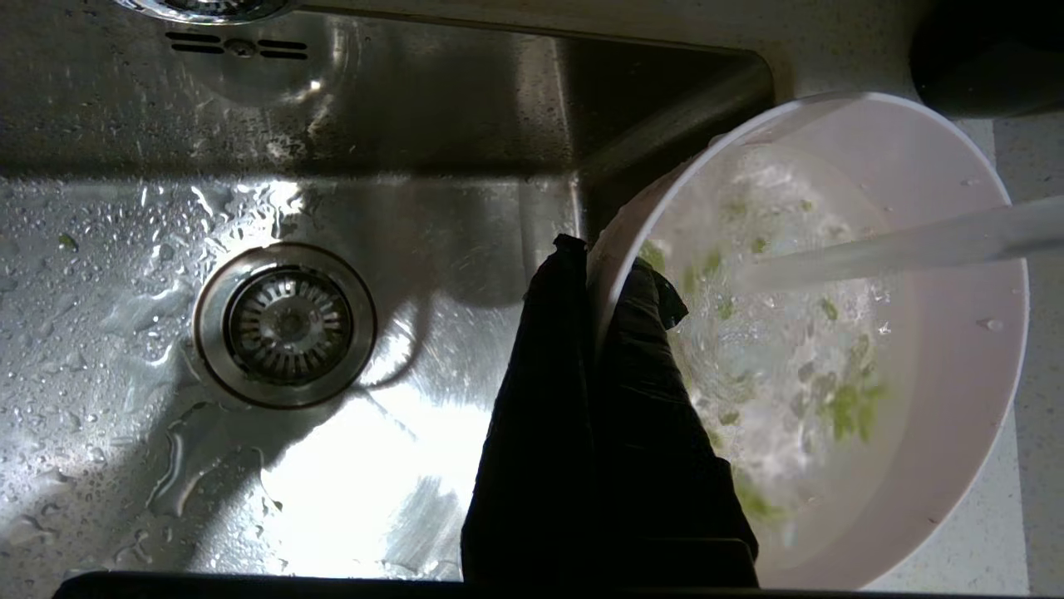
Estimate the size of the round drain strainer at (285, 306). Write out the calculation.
Actual size ≈ 11.3 cm
Endpoints: (285, 244), (285, 407)
Size in pixels = 407 − 244 = 163 px
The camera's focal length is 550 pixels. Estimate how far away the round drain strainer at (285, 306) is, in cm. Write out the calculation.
Depth = focal length × actual size ÷ size in pixels = 550 × 11.3 ÷ 163 = 38.1 cm
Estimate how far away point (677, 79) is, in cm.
28.3
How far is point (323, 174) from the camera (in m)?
0.38
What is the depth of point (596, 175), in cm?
39.3
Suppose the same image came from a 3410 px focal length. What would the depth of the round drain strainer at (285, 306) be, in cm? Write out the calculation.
Depth = focal length × actual size ÷ size in pixels = 3410 × 11.3 ÷ 163 = 236.4 cm
